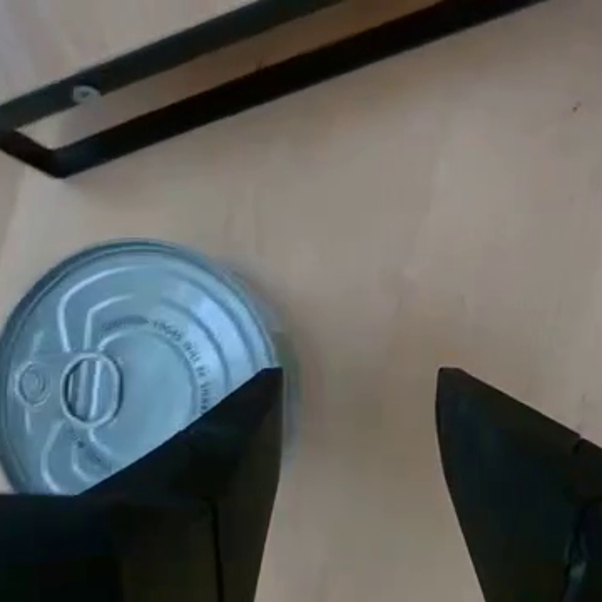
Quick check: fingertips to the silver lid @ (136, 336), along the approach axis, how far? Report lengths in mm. 41
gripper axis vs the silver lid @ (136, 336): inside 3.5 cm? no
